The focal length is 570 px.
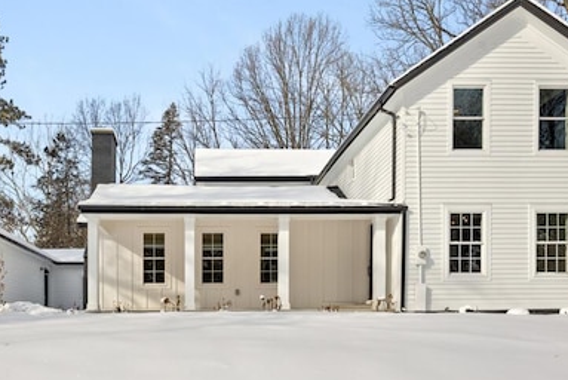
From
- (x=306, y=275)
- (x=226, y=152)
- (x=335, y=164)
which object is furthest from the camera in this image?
(x=226, y=152)

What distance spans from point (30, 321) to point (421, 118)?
8.86 meters

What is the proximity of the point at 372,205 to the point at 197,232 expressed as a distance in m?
4.58

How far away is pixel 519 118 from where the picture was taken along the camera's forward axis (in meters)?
13.1

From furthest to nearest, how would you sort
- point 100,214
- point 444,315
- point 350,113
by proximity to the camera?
1. point 350,113
2. point 100,214
3. point 444,315

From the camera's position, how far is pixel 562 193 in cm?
1319

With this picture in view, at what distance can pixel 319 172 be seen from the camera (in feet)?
66.2

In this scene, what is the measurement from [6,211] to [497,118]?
2020 centimetres

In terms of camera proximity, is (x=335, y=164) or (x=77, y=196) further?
(x=77, y=196)

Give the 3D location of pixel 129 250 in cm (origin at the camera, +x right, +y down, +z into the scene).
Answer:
(-395, 155, 1440)

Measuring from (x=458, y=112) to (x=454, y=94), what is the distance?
1.31 feet

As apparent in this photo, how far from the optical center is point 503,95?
1303 centimetres

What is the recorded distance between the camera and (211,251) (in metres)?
14.9

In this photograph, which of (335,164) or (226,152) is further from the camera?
(226,152)

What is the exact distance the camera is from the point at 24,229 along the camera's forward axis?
30140mm

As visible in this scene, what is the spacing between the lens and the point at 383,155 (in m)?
13.8

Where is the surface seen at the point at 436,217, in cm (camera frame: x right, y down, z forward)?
(323, 57, 1289)

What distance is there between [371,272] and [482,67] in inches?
216

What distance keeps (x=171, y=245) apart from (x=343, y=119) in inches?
705

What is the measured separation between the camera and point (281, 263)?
13.0 meters

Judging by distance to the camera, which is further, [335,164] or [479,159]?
[335,164]

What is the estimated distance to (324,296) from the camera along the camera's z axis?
15027mm

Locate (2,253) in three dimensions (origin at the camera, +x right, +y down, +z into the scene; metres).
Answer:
(-7.70, 1.76, 14.94)
